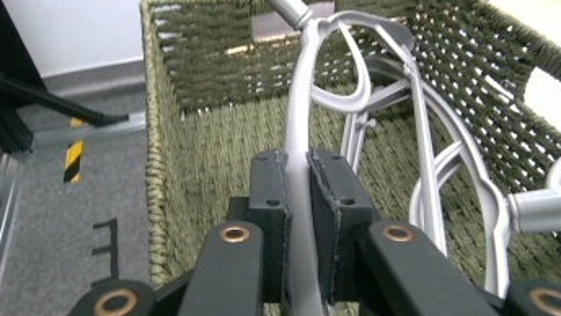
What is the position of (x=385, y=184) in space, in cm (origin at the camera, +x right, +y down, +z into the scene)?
(8.5, 2.2, 29.4)

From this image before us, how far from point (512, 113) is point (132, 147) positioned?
1.137 meters

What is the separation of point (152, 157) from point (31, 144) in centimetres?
128.8

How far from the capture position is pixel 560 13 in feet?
1.672

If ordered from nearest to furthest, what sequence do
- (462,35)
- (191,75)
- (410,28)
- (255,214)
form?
(255,214) < (462,35) < (191,75) < (410,28)

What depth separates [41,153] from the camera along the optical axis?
1151 mm

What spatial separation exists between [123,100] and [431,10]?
4.147ft

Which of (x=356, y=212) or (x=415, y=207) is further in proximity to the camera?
(x=415, y=207)

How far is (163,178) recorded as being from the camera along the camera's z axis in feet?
0.516

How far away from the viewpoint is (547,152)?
25.1 centimetres

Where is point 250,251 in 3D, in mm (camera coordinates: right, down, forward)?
(-6, 17, 65)

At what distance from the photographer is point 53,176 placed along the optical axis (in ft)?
3.574

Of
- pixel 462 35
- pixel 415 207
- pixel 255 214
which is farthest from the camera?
pixel 462 35

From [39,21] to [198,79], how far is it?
1.130 metres

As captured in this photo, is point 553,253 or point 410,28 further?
point 410,28

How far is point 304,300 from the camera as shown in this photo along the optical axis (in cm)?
7.9

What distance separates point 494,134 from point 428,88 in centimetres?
6.7

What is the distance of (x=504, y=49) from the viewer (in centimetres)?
26.3

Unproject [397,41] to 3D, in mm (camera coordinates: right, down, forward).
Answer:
(107, -107, 330)

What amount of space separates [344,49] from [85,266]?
0.883 meters

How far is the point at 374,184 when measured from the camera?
0.294 m

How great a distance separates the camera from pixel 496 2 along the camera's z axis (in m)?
0.551

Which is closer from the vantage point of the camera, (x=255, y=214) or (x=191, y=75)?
(x=255, y=214)
